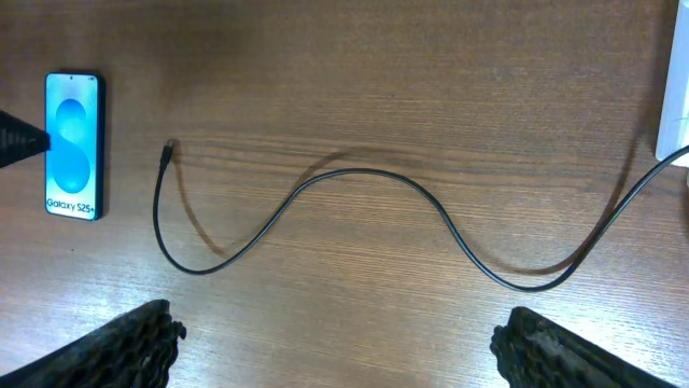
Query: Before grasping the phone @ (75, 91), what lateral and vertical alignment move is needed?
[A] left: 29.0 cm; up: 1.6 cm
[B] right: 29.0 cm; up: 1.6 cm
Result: [A]
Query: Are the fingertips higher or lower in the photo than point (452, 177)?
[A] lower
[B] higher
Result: [A]
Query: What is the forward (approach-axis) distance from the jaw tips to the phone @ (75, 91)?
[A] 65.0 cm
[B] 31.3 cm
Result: [B]
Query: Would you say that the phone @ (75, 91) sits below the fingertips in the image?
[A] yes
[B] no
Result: [B]
